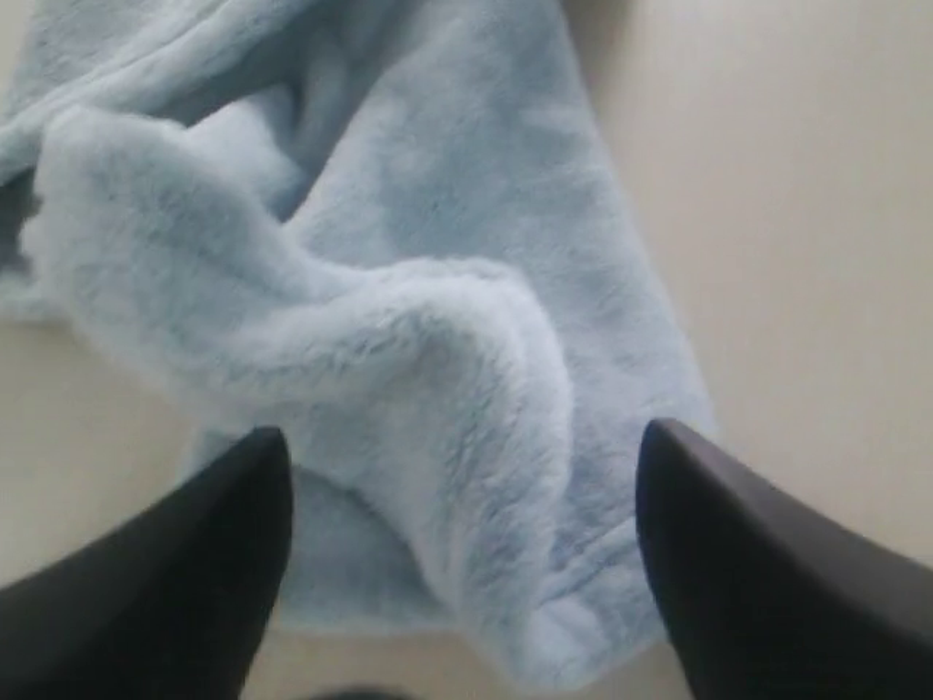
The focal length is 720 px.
Estimate the distance from the fingertips to the towel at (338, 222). Tell me briefly.
Answer:
10.6 centimetres, roughly.
